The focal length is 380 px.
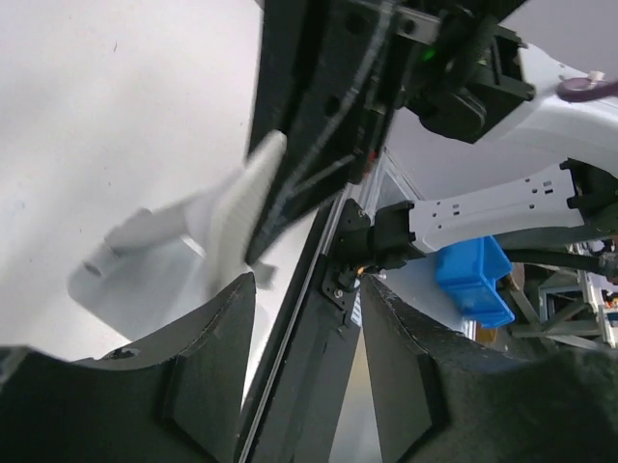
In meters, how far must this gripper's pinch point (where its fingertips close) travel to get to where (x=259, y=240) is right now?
0.040

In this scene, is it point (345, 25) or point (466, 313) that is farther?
point (466, 313)

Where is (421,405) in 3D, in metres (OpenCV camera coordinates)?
(0.019, 0.029, 0.065)

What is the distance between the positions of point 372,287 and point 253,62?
54.3 centimetres

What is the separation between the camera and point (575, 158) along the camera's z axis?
32.7 centimetres

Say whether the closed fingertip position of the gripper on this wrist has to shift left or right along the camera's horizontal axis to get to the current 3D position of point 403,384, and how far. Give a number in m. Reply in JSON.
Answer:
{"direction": "right", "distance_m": 0.021}

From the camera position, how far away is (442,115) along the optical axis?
265 mm

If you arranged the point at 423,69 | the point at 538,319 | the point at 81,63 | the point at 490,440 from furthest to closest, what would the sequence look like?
the point at 538,319 > the point at 81,63 > the point at 423,69 > the point at 490,440

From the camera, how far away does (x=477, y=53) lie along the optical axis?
230 millimetres

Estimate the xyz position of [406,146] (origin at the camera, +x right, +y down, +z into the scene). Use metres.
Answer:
(0.204, -0.197, 0.813)

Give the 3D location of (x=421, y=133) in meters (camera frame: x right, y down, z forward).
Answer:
(0.227, -0.215, 0.779)

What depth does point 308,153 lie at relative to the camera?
0.551 ft

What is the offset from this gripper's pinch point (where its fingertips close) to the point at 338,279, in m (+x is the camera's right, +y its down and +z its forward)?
(0.045, 0.049, 0.450)

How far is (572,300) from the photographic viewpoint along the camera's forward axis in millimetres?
2764

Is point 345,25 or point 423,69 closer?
point 345,25

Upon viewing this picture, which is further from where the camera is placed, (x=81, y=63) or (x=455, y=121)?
(x=81, y=63)

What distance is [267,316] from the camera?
1.624ft

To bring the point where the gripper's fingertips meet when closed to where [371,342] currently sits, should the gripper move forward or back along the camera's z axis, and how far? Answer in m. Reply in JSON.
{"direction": "back", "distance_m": 0.031}

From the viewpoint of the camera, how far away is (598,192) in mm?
387

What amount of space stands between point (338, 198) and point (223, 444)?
0.587 meters

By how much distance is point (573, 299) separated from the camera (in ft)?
9.044

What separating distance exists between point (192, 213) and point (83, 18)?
1.214 ft

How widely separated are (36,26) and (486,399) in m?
0.475

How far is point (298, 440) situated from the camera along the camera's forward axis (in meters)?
0.483

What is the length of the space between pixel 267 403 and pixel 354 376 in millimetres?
176

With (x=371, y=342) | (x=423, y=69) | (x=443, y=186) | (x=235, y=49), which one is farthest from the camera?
(x=443, y=186)

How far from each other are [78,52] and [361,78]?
36.0 centimetres
